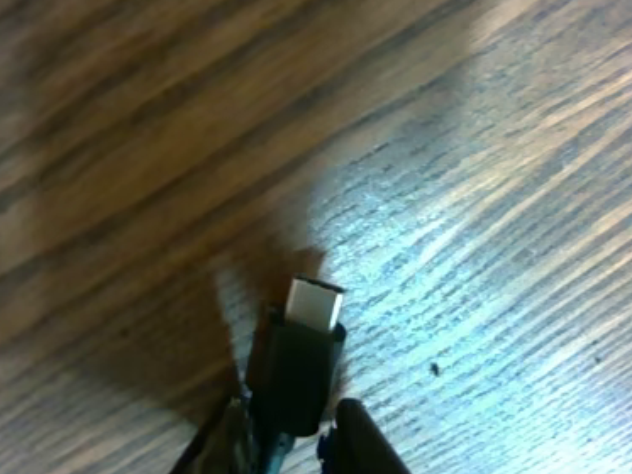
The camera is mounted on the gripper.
how far away is point (177,131) from the camera in this shot
Give it in mm. Number only. 73
Point (473,442) and point (514,36): which one is nearer to the camera? point (514,36)
how far away is point (63,285) from the camera in this shot
Give it in mm. Number only. 80
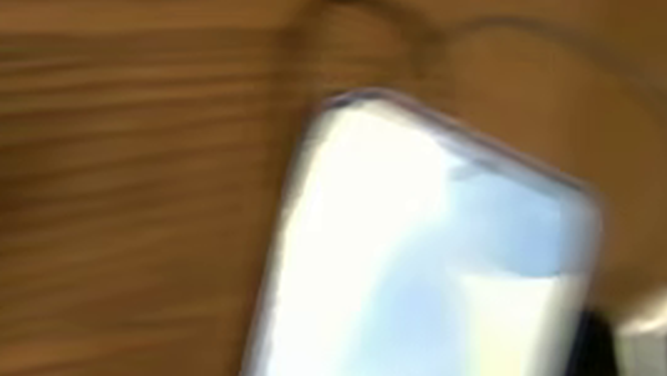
how far away is point (222,118) from the camera in this shot
Give it in mm. Number only. 306
Point (645,369) and point (160,197): which one is nearer to the camera? point (645,369)
how far away is point (481,88) from the camera in this shot
Give it in mm. Number only. 555
